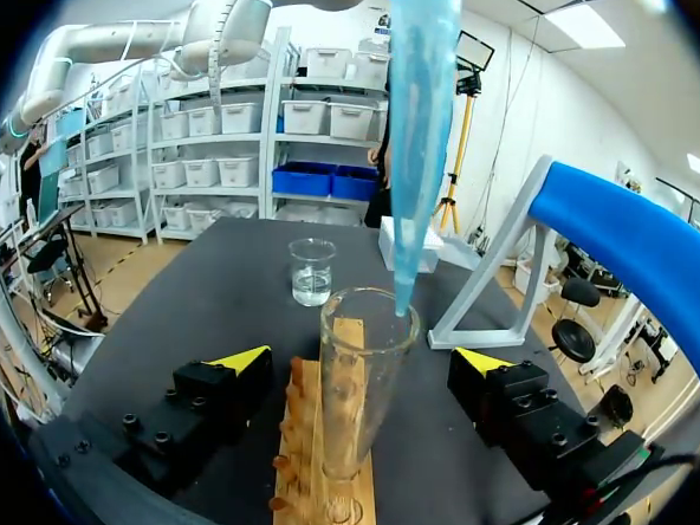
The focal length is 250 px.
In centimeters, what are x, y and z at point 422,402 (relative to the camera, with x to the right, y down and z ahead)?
(7.8, 15.4, 23.5)

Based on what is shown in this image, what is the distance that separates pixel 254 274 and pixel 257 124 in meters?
1.674

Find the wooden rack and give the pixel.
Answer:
(324,485)

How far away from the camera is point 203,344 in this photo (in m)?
0.267

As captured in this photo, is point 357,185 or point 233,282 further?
point 357,185

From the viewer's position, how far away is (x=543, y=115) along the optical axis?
172.2 centimetres

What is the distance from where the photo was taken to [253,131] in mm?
1586

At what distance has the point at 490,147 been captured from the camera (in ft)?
6.434

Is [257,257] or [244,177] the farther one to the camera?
[244,177]

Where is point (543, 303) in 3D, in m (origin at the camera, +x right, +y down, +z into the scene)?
(1.764, 0.376, 1.761)

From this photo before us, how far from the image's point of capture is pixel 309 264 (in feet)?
1.069

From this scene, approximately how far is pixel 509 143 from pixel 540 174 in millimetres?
2496

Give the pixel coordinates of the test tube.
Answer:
[364,390]

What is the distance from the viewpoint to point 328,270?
0.347 m

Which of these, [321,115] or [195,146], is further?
[195,146]

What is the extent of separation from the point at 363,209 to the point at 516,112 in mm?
1910

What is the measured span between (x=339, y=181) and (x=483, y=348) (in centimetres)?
148.1

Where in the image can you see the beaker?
[312, 272]

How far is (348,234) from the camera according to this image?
0.606 meters

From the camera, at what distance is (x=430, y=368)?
0.280 meters
